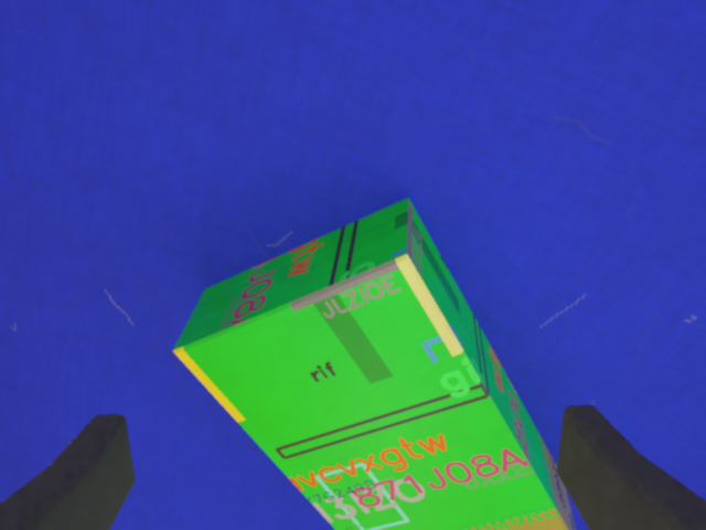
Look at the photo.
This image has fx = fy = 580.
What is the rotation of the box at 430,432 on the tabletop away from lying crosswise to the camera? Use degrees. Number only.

61

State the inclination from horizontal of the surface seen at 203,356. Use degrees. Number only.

0

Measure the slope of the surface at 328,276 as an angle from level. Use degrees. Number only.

90

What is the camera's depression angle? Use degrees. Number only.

56

